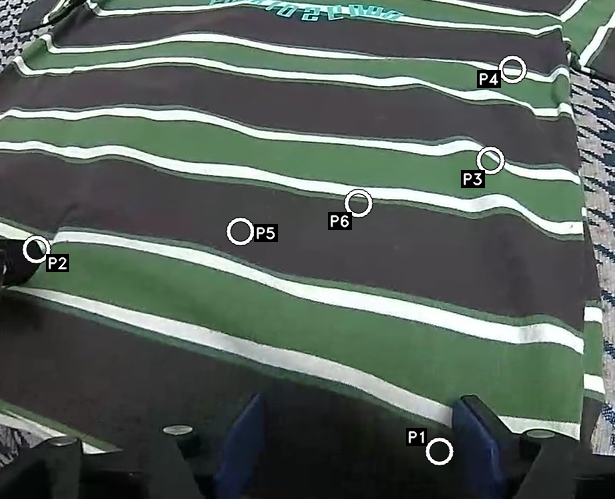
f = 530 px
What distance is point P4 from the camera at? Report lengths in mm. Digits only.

266

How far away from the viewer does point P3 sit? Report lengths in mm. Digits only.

215

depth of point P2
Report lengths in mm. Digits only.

201

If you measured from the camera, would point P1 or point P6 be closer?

point P1

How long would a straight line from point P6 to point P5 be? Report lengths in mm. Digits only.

47

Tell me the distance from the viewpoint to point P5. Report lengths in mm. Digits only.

206

